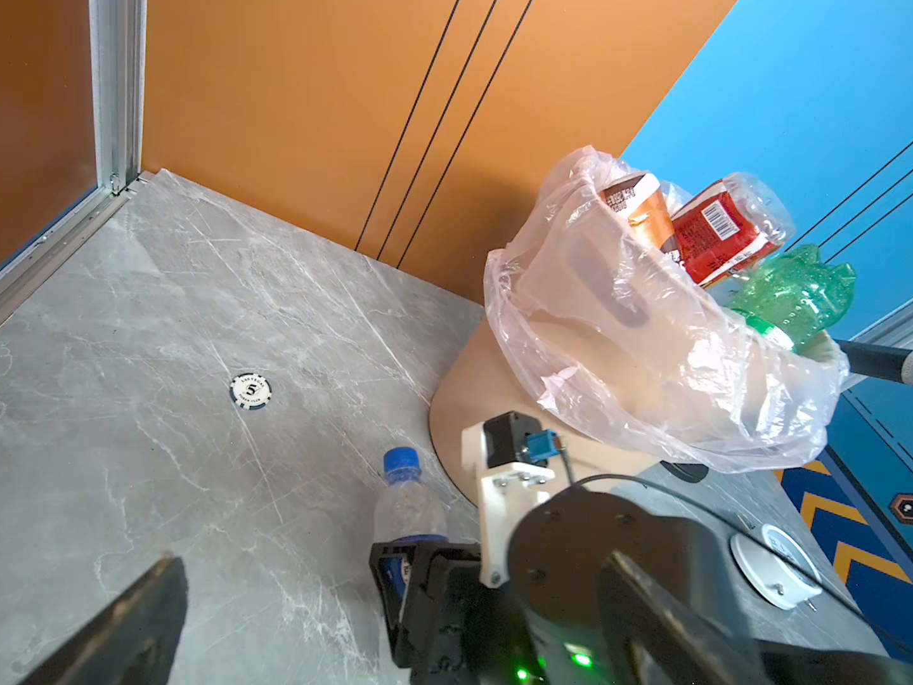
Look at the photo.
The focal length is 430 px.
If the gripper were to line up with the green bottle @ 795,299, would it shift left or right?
Right.
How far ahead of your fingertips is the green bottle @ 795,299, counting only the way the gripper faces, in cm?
23.3 centimetres.
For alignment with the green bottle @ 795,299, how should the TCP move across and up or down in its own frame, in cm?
30.6 centimetres right, 3.2 centimetres down.
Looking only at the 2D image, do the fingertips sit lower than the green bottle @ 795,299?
Yes.
